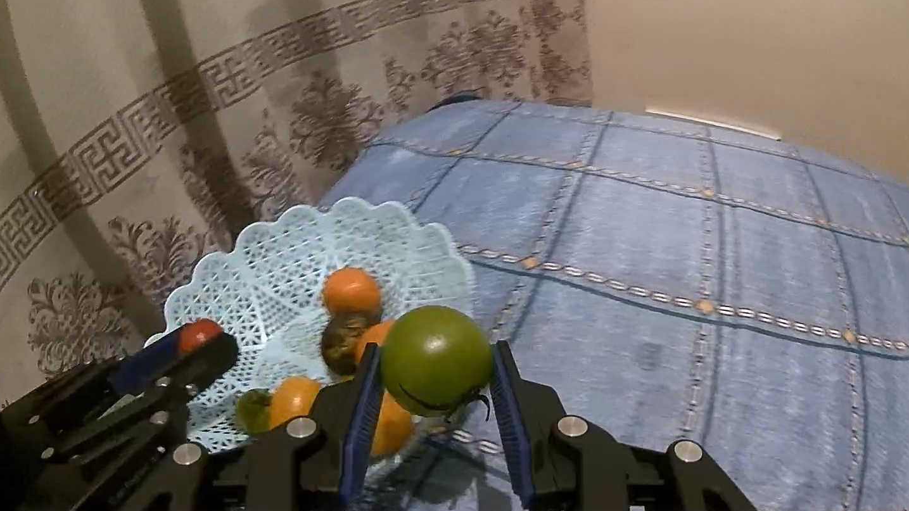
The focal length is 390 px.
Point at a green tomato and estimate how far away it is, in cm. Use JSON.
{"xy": [438, 368], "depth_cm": 10.3}
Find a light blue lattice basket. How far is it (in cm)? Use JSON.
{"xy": [263, 273], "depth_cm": 27.6}
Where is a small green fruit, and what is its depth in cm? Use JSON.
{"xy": [252, 410], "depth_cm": 19.2}
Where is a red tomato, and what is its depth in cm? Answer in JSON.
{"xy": [198, 335], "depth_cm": 15.8}
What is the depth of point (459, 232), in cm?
30.6
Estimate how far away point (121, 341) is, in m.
0.30
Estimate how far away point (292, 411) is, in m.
0.18
